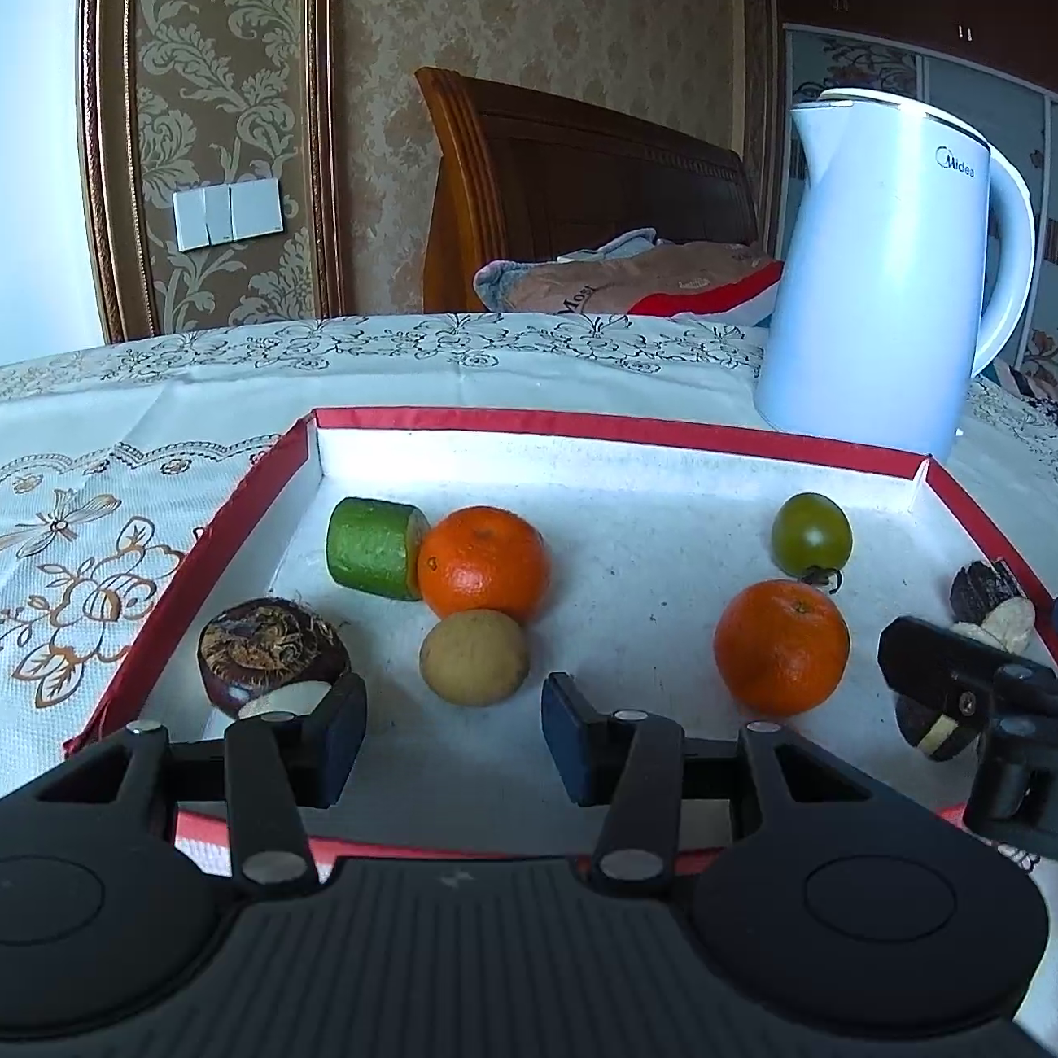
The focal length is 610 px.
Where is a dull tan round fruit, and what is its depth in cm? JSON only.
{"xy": [473, 656], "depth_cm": 16.5}
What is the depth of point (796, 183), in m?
2.633
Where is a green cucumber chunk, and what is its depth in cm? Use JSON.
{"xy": [371, 548], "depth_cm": 19.9}
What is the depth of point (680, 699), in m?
0.176
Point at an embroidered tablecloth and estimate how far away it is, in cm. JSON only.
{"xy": [13, 570], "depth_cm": 22.7}
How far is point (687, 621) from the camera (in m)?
0.203
